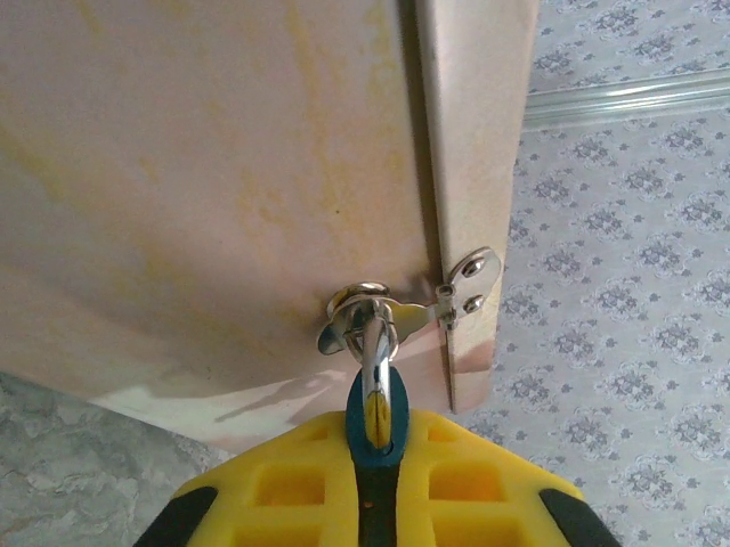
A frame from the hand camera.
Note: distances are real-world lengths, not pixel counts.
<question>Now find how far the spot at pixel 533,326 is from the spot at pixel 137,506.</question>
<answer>about 54.8 centimeters</answer>
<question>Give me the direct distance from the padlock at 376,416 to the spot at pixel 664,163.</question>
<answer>about 76.6 centimeters</answer>
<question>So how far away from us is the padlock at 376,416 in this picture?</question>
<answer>about 7.5 centimeters</answer>
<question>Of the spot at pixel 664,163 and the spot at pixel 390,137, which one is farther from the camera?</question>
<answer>the spot at pixel 664,163</answer>
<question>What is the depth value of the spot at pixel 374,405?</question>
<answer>about 7.6 centimeters</answer>
